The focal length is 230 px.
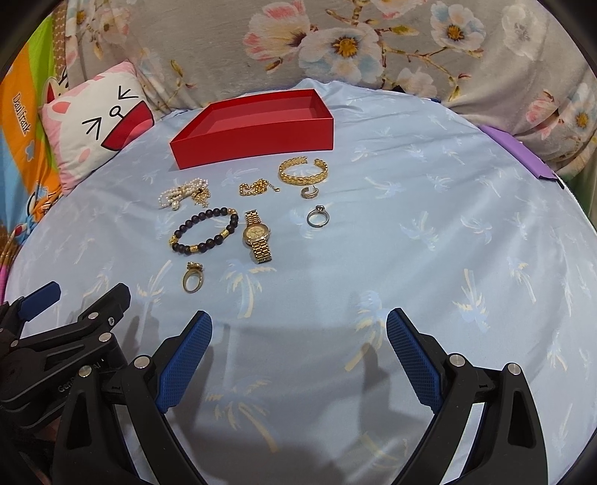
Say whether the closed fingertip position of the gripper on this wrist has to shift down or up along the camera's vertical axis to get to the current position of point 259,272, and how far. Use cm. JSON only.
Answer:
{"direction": "up", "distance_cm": 2.0}

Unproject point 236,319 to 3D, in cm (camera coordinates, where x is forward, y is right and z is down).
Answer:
(15.0, -4.4, 4.7)

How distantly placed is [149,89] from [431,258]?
2.851ft

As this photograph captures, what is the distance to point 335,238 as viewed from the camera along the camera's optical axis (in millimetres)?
194

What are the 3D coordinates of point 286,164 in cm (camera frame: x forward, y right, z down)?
(28.0, -1.8, -11.0)

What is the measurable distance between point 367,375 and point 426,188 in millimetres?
219

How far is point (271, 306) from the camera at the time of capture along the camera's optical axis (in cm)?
15.6

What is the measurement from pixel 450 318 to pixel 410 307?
0.033 meters

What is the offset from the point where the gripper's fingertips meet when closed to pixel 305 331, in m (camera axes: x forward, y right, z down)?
(0.013, 0.003, 0.015)

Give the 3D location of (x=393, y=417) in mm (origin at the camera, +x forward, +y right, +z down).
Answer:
(99, 53, 95)

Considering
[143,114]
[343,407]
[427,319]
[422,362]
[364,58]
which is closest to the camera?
[422,362]

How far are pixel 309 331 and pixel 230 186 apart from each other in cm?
19.7

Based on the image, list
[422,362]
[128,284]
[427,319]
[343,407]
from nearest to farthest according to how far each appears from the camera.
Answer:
[422,362]
[343,407]
[427,319]
[128,284]

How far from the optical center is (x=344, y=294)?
15.8cm

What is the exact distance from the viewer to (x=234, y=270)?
0.178 m

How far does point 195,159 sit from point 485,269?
384 mm

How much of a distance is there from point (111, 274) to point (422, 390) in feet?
0.893

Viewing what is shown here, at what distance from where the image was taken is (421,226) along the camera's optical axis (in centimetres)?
19.7

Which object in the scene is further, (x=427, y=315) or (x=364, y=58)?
(x=364, y=58)

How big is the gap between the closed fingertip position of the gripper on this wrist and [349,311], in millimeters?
38

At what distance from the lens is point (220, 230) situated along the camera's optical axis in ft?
0.693

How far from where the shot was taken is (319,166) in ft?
0.914

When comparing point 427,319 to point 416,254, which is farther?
point 416,254

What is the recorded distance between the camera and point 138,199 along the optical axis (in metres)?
0.270

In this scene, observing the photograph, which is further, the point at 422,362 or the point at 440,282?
the point at 440,282

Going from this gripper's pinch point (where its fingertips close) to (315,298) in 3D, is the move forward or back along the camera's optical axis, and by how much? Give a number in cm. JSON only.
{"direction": "forward", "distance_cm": 2.9}

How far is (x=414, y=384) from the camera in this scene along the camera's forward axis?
0.248ft
